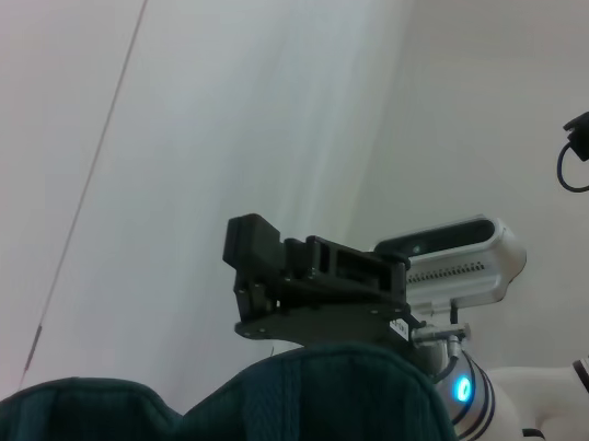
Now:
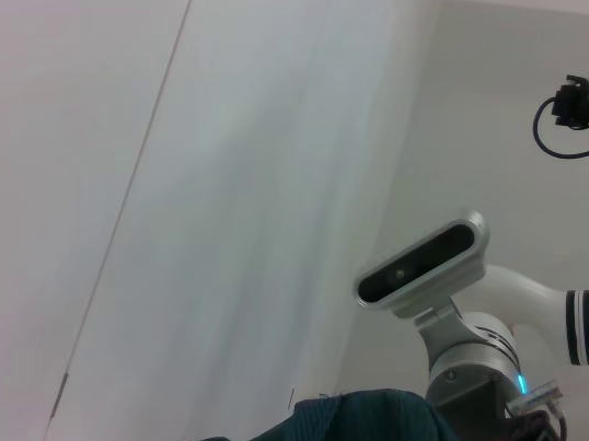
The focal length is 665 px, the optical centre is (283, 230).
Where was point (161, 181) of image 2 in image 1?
[136, 133]
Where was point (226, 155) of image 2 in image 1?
[203, 109]
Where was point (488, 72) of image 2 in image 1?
[473, 32]
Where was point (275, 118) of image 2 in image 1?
[254, 72]
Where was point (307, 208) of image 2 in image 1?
[287, 166]
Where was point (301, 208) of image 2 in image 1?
[281, 166]
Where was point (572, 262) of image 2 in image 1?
[550, 223]
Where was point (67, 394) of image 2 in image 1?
[41, 347]
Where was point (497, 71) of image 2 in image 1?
[481, 31]
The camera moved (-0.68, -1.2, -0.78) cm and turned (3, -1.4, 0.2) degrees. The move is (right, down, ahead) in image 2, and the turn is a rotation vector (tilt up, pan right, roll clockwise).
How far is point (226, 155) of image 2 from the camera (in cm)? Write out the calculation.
Match in image 1: (203, 109)
Lens distortion: small
Without the rotation = (203, 109) rotated by (-3, 1.4, -0.2) degrees = (220, 145)
Disparity in y = 145 - 155 = -10 px
Pixels from centre = 145 - 230 = -85 px
Depth = (focal length · move down - pixels from centre · move ahead) / disparity = (665 · (-1.2) - (-85) · (-0.78)) / (-10) = (-798 - 66.3) / (-10) = -864.3 / (-10) = 86.4 cm
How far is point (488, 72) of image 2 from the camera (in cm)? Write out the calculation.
Match in image 1: (473, 32)
Lens distortion: small
Without the rotation = (473, 32) rotated by (-3, 1.4, -0.2) degrees = (487, 67)
Disparity in y = 67 - 72 = -5 px, too small to triangulate
Depth by eye ≈ 180.8 cm
